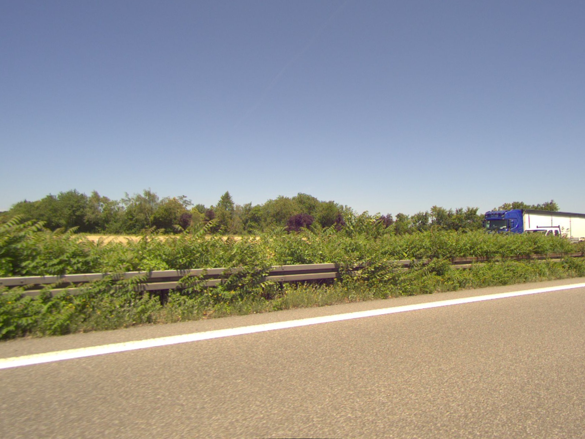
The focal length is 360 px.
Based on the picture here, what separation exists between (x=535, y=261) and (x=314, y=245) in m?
7.66

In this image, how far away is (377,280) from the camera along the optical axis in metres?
7.90

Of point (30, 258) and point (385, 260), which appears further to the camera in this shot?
point (385, 260)

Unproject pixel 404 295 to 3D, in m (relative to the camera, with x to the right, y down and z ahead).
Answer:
(2.35, 1.52, 7.44)

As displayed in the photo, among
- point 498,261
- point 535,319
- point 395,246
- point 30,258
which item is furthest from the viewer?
point 498,261

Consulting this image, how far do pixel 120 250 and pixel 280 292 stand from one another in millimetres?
3111

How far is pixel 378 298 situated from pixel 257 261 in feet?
8.32

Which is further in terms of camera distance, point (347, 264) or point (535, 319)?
point (347, 264)

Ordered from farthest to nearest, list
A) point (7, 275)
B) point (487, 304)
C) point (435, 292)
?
point (435, 292) → point (487, 304) → point (7, 275)

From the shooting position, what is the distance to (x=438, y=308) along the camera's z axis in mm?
6285

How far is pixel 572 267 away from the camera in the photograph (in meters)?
11.5

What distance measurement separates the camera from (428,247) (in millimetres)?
9349

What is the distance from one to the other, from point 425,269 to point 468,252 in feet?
6.64

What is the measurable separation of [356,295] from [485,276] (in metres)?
4.06

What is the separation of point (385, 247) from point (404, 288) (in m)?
0.93

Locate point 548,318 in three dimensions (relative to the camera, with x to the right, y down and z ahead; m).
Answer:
(4.25, 1.57, 5.84)

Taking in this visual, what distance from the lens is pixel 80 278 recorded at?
5.42 m

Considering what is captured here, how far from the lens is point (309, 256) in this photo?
24.1 feet

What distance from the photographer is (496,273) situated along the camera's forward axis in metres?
9.48

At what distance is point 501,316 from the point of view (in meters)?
5.88

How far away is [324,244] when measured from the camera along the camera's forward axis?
8.17m

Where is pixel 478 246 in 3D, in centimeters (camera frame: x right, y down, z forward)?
(520, 72, 993)

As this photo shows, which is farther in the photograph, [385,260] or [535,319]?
[385,260]
